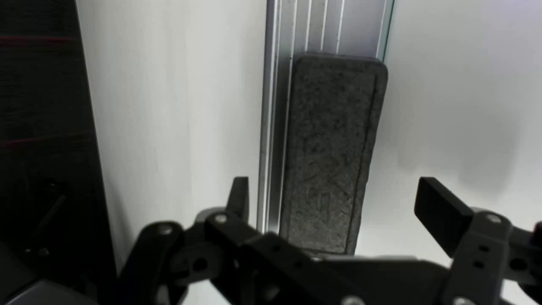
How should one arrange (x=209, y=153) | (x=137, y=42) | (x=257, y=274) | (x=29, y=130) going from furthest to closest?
(x=29, y=130) > (x=137, y=42) > (x=209, y=153) > (x=257, y=274)

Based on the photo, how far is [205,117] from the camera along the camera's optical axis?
1.290 feet

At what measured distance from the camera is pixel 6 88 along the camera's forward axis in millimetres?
883

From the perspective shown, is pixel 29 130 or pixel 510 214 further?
pixel 29 130

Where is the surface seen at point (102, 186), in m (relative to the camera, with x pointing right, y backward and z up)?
(-0.614, -1.117, -0.118)

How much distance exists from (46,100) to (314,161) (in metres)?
1.063

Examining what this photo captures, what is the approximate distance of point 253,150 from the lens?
0.324m

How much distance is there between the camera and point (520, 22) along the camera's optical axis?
14.6 cm

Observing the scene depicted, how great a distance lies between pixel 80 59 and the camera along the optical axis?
3.169 ft

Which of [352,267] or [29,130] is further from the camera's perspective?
[29,130]

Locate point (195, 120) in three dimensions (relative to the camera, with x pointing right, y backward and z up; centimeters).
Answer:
(-10.5, -41.7, 4.4)

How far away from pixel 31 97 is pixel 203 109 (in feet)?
2.719

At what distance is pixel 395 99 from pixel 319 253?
0.108 m

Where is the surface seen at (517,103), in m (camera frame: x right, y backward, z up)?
(0.119, -0.152, 0.024)

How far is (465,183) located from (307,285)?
14.3cm

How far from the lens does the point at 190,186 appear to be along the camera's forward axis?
0.474m

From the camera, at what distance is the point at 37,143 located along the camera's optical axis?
0.962 meters

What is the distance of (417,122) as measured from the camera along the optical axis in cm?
18.9

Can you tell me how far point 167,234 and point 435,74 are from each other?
0.163 meters

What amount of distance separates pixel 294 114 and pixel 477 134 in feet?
0.322

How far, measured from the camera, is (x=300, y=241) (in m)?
0.192

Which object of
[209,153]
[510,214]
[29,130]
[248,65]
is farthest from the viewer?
[29,130]

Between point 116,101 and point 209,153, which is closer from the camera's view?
point 209,153
